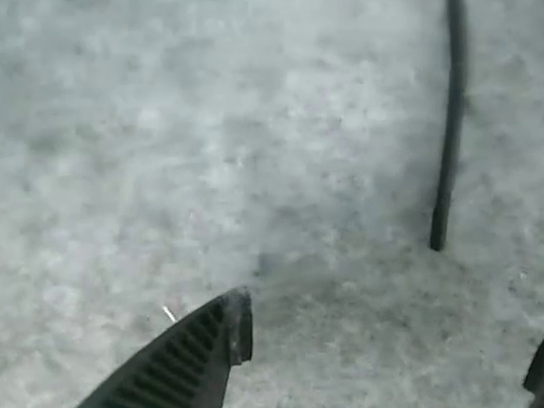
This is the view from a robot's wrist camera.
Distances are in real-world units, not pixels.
Checking: how far is the spot at pixel <240, 193> from the spot at pixel <131, 56>? Roughly is fine. Tell me briefly.
=> Best guess: 4 centimetres.
Guess how far the spot at pixel <463, 141> is from the lens. Roughly is fine. Answer in a sentence.
=> It's 12 centimetres away.
Depth estimate for the spot at pixel <244, 374>, please. Roughly is fine. Tell me briefly.
=> Depth: 13 centimetres.
How far is the spot at pixel <240, 193> from where the picture was taken? Roughly is fine. Tell me briefly.
=> Approximately 12 centimetres.
Let me know the depth of the spot at pixel <131, 56>. Roughly is fine. Answer in a sentence.
=> The camera is 12 centimetres from the spot at pixel <131, 56>.
